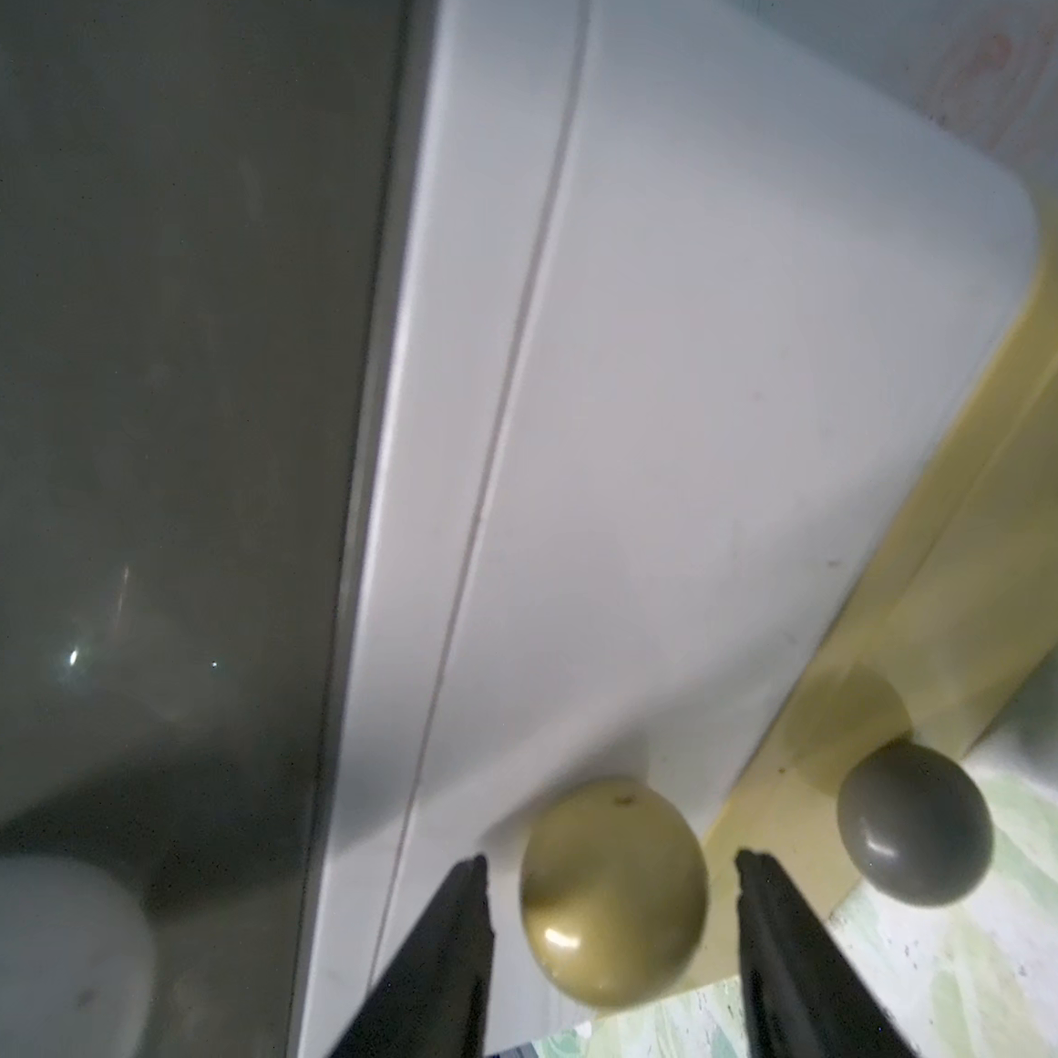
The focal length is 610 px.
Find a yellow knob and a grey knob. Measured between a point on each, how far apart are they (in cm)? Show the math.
Yellow knob: at (615, 878), depth ≈ 8.3 cm
Grey knob: at (912, 813), depth ≈ 11.8 cm
Gap in the image plane ≈ 5.9 cm
Depth gap = 11.8 - 8.3 = 3.5 cm
Straight-line distance = √(gap in the image plane² + depth gap²) = √(5.9² + 3.5²) = 6.9 cm
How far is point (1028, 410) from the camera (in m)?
0.085
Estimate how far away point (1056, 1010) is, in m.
0.131
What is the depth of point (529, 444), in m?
0.062
